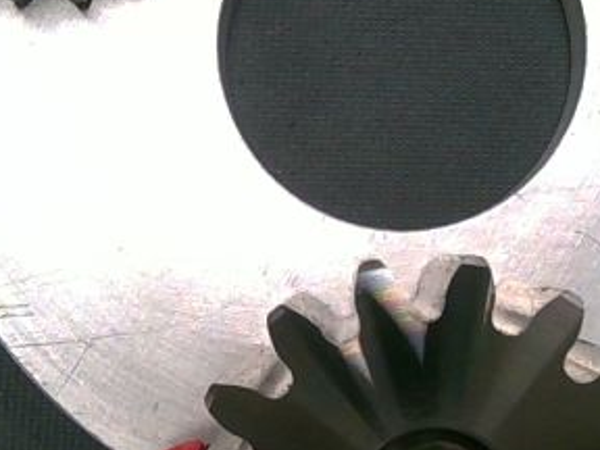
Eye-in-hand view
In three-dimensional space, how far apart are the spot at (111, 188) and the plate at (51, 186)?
0.8 cm
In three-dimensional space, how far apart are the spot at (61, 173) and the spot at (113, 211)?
0.9 cm
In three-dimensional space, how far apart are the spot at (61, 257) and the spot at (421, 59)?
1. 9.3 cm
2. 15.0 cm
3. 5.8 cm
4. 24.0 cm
3
